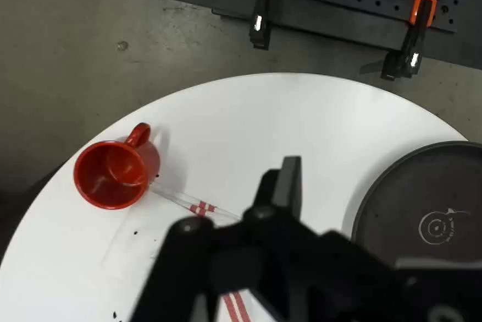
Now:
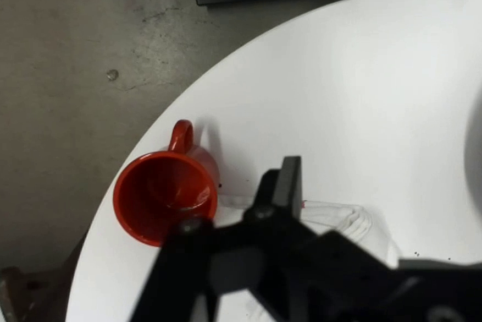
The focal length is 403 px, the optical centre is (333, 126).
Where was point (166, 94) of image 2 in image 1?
[162, 76]
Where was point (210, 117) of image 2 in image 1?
[166, 126]
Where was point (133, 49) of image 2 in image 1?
[147, 30]
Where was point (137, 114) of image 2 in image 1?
[132, 84]
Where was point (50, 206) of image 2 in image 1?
[31, 137]
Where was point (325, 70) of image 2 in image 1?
[262, 118]
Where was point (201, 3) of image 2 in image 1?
[216, 12]
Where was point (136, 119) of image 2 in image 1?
[130, 88]
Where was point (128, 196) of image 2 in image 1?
[87, 166]
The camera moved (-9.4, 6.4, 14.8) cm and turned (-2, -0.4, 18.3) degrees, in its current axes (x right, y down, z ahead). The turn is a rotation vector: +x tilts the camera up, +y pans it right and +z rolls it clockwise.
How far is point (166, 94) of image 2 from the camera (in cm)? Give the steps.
Match in image 1: (162, 76)
Lens distortion: small
With the camera's turn undone = (162, 76) rotated by (2, 0.4, -18.3) degrees = (156, 118)
Shift in y = 118 - 94 = 24 px
Pixels from centre = 118 - 126 = -8 px
Depth = (focal length * move down - pixels from centre * move ahead) / shift = (403 * 6.4 - (-8) * 14.8) / 24 = (2579.2 - (-118.4)) / 24 = 2697.6 / 24 = 112.4 cm
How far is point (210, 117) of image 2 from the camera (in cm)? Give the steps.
Match in image 1: (166, 126)
Lens distortion: small
With the camera's turn undone = (166, 126) rotated by (2, 0.4, -18.3) degrees = (176, 164)
Shift in y = 164 - 117 = 47 px
Pixels from centre = 164 - 126 = 38 px
Depth = (focal length * move down - pixels from centre * move ahead) / shift = (403 * 6.4 - 38 * 14.8) / 47 = (2579.2 - 562.4) / 47 = 2016.8 / 47 = 42.9 cm
